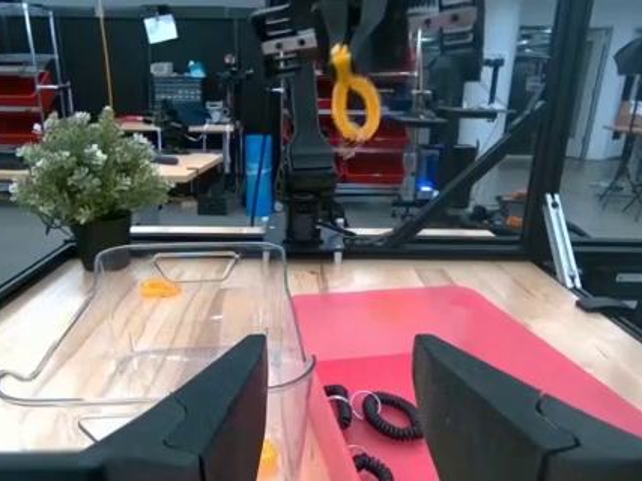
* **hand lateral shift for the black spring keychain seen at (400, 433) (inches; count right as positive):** +2.5
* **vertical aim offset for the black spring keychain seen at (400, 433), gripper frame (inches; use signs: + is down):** +7.1
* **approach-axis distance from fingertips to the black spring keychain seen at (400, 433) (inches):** 8.0
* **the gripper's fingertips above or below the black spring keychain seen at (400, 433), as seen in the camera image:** above
